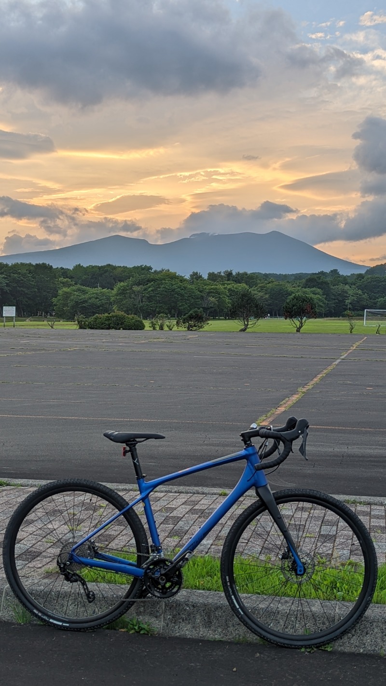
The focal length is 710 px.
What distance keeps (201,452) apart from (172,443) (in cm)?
78

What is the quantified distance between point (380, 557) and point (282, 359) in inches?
919

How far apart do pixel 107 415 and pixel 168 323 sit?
59.3 metres

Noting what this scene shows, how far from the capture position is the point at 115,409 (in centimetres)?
1302

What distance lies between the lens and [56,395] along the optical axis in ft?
49.6

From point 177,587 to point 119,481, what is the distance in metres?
3.48

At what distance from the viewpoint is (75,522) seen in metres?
3.93

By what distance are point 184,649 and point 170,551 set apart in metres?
0.78

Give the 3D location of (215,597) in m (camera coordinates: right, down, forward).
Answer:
(0.13, 1.43, 3.96)

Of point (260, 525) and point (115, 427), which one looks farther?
point (115, 427)

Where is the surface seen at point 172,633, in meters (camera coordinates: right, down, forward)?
(-0.11, 1.60, 3.90)

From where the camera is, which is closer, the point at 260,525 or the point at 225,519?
the point at 260,525

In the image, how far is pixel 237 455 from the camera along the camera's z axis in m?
3.70

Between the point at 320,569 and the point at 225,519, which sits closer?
the point at 320,569

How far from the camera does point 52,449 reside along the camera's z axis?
29.5ft

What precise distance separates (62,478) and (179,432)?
3480 mm

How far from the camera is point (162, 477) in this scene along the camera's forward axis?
3.65 meters

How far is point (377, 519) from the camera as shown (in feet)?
18.2

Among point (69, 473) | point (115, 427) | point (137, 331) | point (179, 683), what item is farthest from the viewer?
point (137, 331)

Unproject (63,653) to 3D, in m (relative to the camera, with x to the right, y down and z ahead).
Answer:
(-0.67, 1.60, 3.65)

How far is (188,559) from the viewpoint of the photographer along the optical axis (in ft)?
12.3

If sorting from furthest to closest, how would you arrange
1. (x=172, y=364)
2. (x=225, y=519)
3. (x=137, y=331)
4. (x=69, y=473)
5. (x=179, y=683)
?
(x=137, y=331) → (x=172, y=364) → (x=69, y=473) → (x=225, y=519) → (x=179, y=683)

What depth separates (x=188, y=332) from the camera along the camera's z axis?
56844 millimetres
